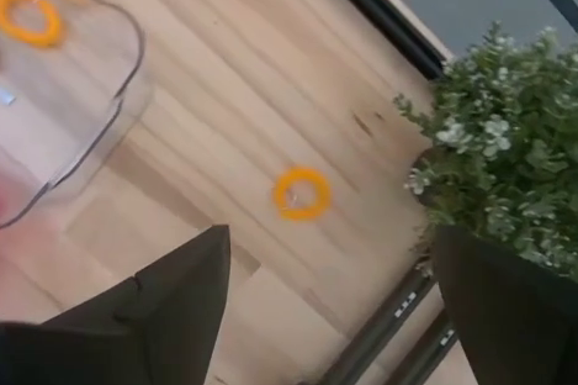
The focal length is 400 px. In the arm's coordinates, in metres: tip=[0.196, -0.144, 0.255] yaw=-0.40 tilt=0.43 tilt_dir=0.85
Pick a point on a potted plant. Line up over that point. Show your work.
Potted plant: at (560, 159)
Going straight down, the gripper lands at: (267, 208)
Gap right in the image ≈ 0.154 m
Gap up in the image ≈ 0.033 m
Image right, in the arm's axes = (cos(yaw), sin(yaw)) = (cos(-0.40), sin(-0.40)) = (0.921, -0.389)
Image up, in the arm's axes = (-sin(yaw), cos(yaw)) = (0.389, 0.921)
Move = gap right · image right + gap up · image up = 0.154 · (0.921, -0.389) + 0.033 · (0.389, 0.921) = (0.155, -0.030) m
New position = tip + move = (0.196, -0.144) + (0.155, -0.030) = (0.351, -0.174) m
Distance to move = √(0.155² + (-0.030)²) = 0.158 m
Already lined up (within 0.02 m)? 0.158 ≥ 0.02, so no
